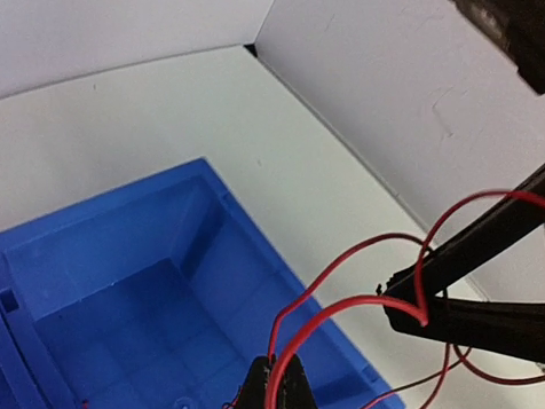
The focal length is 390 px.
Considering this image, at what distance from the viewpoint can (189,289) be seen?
1.026 feet

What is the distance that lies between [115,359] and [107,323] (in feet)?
0.092

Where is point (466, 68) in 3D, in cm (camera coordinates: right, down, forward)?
(23.0, -15.7, 40.2)

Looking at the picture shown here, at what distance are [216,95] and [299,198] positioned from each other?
16.9 cm

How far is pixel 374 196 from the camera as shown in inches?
19.02

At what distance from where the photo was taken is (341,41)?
494mm

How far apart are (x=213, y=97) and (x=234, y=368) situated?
1.048 ft

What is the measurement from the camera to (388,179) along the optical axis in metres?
0.531

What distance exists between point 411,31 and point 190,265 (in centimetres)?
37.3

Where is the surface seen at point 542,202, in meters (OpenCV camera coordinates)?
(0.074, 0.001, 0.089)

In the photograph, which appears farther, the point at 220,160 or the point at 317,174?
the point at 317,174

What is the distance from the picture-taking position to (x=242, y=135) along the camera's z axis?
450 mm

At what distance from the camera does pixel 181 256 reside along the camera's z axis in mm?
306

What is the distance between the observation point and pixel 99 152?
353 millimetres

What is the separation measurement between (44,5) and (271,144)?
29.9cm

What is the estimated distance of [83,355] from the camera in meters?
0.245

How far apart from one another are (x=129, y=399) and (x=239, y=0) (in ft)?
1.605

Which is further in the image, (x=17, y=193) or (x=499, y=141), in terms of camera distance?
(x=499, y=141)

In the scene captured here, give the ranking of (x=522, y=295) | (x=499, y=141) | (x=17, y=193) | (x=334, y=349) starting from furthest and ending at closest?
(x=522, y=295)
(x=499, y=141)
(x=17, y=193)
(x=334, y=349)

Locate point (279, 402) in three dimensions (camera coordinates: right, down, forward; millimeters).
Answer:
(1, 41, 75)

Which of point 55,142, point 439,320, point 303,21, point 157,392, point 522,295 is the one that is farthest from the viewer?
point 303,21

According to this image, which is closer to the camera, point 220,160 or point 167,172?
point 167,172

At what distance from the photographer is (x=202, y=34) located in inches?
19.46
